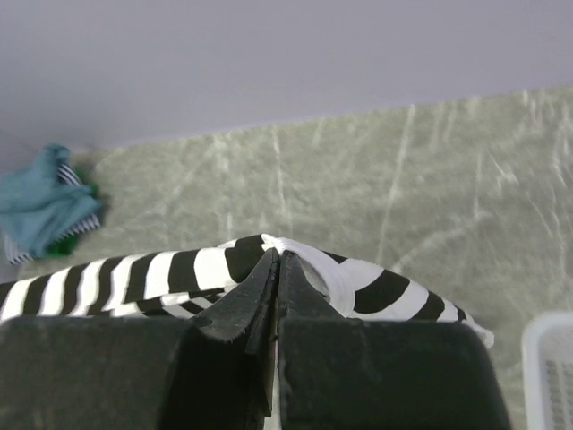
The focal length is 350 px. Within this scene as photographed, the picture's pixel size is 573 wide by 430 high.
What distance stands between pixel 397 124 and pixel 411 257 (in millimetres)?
220

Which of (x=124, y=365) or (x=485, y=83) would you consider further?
(x=485, y=83)

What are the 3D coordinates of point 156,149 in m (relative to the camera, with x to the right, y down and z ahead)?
(-0.280, -0.131, 0.714)

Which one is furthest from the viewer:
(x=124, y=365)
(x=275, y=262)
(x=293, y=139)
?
(x=293, y=139)

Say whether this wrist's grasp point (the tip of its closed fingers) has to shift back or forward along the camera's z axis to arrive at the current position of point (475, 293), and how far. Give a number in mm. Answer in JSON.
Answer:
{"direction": "forward", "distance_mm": 307}

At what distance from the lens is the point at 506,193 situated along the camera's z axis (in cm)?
48.7

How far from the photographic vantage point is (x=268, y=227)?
1.899 feet

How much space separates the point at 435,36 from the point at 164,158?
520 millimetres

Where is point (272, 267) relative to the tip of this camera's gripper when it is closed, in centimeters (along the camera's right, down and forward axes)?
(-0.2, 0.0, -3.0)

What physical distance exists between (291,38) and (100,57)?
291 millimetres

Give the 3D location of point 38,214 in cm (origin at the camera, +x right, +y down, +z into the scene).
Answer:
(-47.6, 0.2, 64.8)

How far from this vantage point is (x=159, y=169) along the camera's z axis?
0.692 meters

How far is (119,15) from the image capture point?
45.0cm

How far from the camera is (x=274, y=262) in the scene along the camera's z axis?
4.95 inches

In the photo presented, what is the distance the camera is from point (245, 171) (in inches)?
24.80

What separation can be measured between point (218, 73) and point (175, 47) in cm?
7.1

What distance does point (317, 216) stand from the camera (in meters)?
0.560

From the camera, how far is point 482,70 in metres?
0.501

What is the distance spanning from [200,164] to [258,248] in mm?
543

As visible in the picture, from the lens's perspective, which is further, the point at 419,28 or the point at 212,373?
the point at 419,28

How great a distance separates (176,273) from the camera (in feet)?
0.590

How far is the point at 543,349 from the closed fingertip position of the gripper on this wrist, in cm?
32.9

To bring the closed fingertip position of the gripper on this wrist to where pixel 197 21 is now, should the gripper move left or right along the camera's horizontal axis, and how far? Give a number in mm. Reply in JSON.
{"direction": "left", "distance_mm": 119}

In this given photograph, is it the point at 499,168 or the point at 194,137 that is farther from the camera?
the point at 194,137

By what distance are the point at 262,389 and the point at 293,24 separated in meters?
0.462

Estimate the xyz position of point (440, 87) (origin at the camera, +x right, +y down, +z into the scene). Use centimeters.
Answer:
(22.7, -19.4, 53.8)

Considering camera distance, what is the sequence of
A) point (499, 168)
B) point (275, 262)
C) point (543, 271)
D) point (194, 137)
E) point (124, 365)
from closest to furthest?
point (124, 365), point (275, 262), point (543, 271), point (499, 168), point (194, 137)
